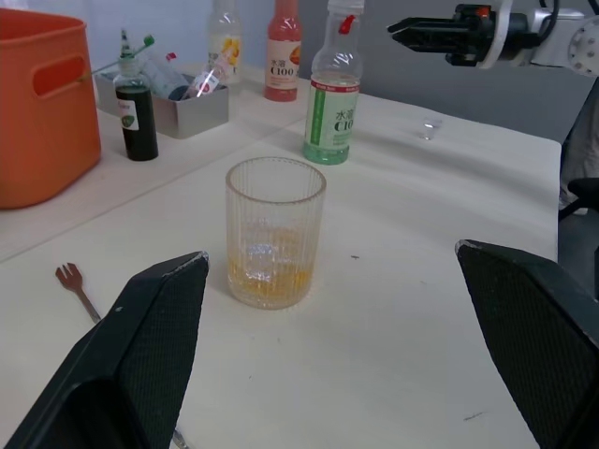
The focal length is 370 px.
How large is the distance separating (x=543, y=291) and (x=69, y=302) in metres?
0.296

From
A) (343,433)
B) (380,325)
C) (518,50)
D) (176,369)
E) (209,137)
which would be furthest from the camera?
(209,137)

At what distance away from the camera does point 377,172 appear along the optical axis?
487 mm

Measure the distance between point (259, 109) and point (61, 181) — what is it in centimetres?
36.0

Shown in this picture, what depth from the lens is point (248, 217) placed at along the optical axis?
9.24 inches

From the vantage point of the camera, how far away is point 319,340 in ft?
0.857

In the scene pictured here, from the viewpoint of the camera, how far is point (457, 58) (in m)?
0.426

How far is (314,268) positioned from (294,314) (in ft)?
0.185

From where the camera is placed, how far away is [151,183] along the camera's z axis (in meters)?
0.416

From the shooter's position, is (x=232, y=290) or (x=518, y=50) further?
(x=518, y=50)

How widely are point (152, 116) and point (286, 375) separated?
1.120ft

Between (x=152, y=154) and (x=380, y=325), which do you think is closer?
(x=380, y=325)

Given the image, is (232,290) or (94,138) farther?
(94,138)

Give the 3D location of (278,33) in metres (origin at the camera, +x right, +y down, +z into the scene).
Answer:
(-0.034, -0.325, 0.625)

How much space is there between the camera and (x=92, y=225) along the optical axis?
345mm

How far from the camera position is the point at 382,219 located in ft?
1.302

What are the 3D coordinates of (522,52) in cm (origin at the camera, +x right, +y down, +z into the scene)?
(25.3, -19.2, 40.8)

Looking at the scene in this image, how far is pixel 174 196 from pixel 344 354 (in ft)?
0.824

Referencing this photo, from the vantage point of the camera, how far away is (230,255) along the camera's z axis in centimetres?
26.8

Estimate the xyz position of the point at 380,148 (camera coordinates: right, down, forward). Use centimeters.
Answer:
(12.4, -11.3, 55.4)

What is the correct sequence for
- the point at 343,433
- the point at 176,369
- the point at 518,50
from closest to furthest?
1. the point at 176,369
2. the point at 343,433
3. the point at 518,50

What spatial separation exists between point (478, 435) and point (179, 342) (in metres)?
0.211

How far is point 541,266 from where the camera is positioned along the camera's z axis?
0.245 ft
